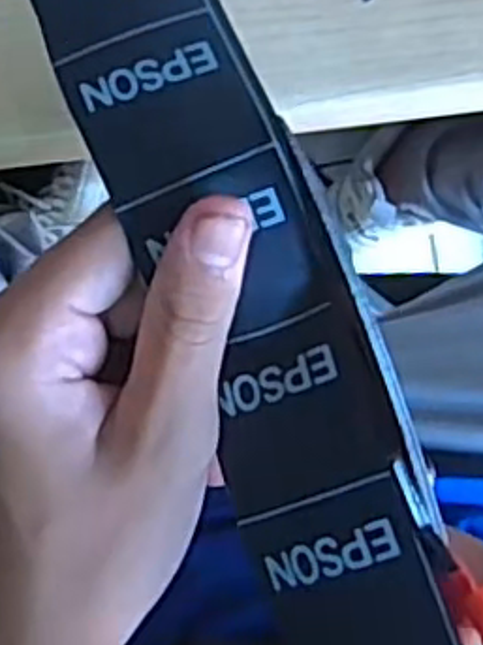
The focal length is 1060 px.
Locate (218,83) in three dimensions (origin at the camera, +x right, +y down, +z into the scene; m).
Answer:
(-0.005, -0.055, 0.240)

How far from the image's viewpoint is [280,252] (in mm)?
241

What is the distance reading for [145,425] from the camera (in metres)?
0.24

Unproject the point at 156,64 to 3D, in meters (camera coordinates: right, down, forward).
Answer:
(-0.019, -0.059, 0.242)

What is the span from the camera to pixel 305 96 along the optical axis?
272 millimetres

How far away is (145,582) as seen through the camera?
247mm

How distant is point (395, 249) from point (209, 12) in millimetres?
808

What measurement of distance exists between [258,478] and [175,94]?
0.294 ft

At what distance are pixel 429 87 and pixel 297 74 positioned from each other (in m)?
0.04

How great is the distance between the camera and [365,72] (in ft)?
0.89

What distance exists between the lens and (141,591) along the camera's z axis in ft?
0.81

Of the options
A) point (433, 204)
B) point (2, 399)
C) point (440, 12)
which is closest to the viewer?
point (2, 399)

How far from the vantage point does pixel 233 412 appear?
0.809 ft

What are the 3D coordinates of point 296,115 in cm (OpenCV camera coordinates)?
(1.4, -5.4, 27.3)

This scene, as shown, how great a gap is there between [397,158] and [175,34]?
69.6 cm

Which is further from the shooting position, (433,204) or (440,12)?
(433,204)

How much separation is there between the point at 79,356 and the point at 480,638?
0.11 metres

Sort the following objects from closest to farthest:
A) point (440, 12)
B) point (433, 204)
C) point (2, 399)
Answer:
point (2, 399)
point (440, 12)
point (433, 204)

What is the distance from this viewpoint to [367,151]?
0.92 m

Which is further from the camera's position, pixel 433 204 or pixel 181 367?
pixel 433 204

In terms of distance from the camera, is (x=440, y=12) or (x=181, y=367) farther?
(x=440, y=12)

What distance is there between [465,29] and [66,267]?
122mm

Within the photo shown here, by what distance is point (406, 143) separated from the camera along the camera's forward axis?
91.1 cm
